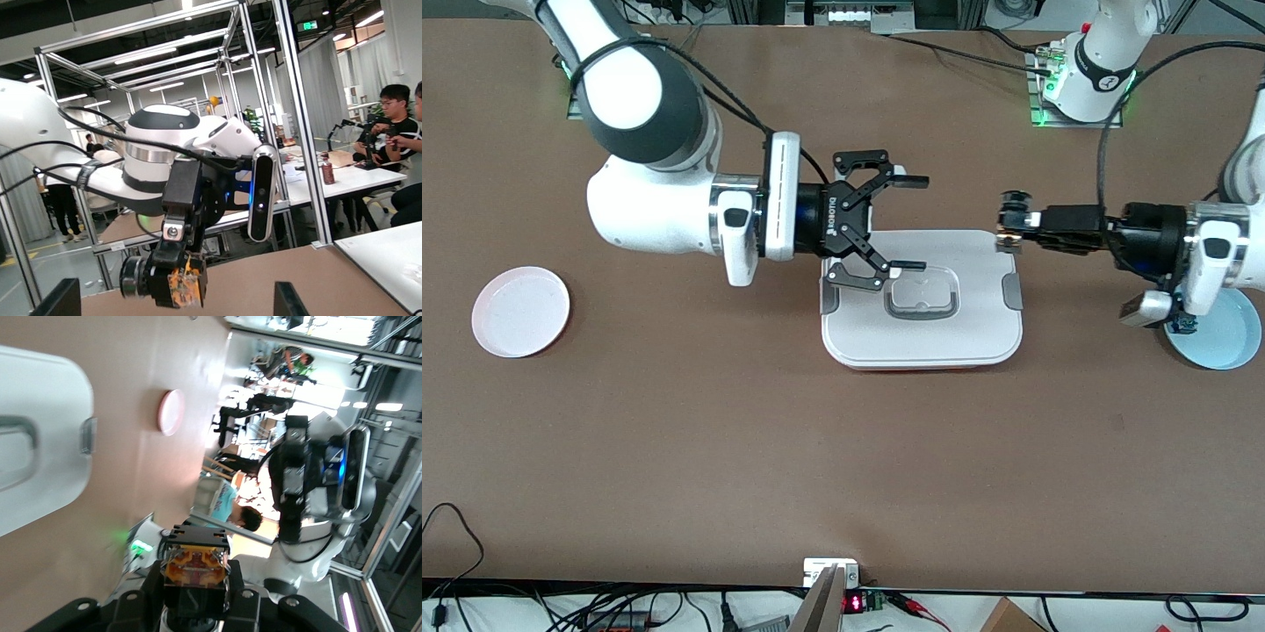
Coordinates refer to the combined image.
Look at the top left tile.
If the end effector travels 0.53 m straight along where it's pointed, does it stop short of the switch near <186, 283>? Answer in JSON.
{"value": false}
